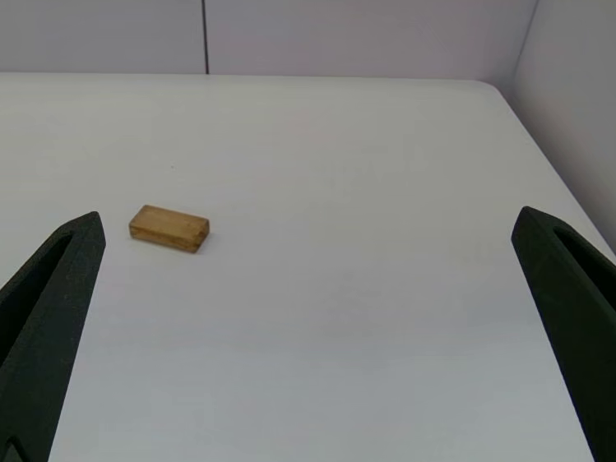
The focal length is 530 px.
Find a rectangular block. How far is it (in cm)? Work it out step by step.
Pixel: (170, 228)
Opposite edges: (132, 218), (205, 237)
Size in pixels = √((205 - 132)² + (237 - 218)²) = 75 px
Physical size ≈ 5.9 cm
Depth = focal length · physical size / size in pixels = 530 · 5.9 / 75 = 41.7 cm
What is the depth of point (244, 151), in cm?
52.0
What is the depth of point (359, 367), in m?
0.319
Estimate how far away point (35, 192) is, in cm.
46.8
